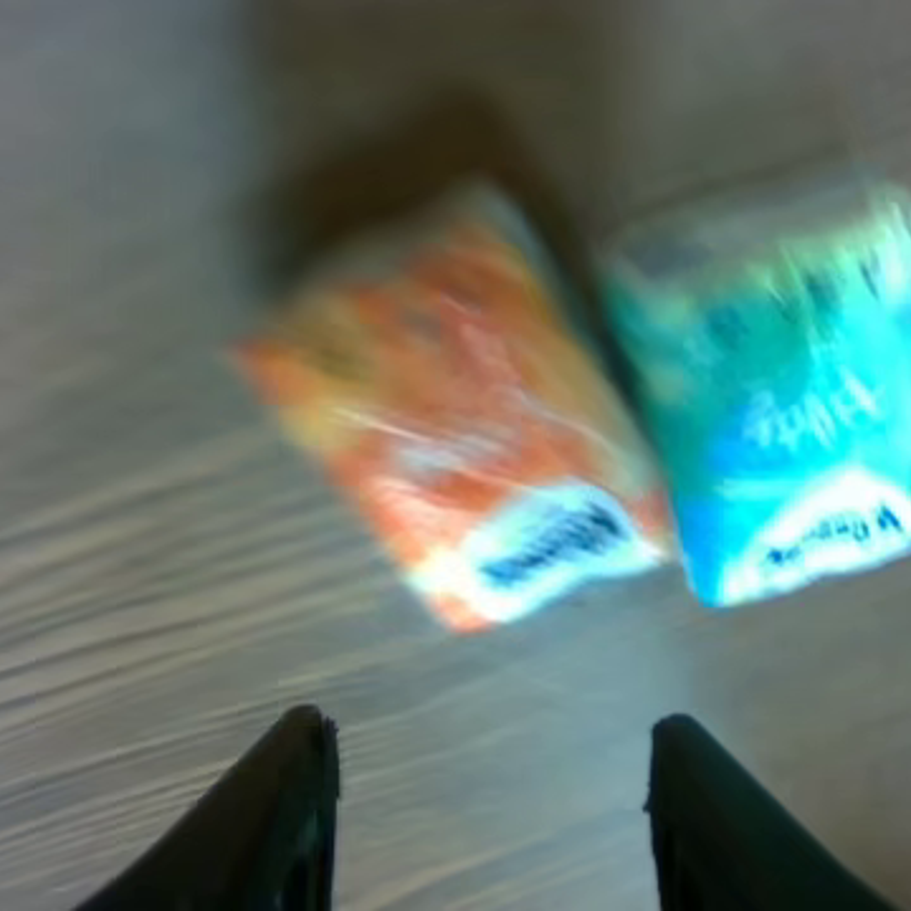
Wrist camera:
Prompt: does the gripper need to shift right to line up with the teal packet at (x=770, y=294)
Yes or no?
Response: yes

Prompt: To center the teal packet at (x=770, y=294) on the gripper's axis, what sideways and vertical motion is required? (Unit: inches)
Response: 1.6 inches to the right; 1.5 inches up

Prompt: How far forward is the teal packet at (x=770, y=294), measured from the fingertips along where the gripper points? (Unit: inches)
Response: 2.4 inches

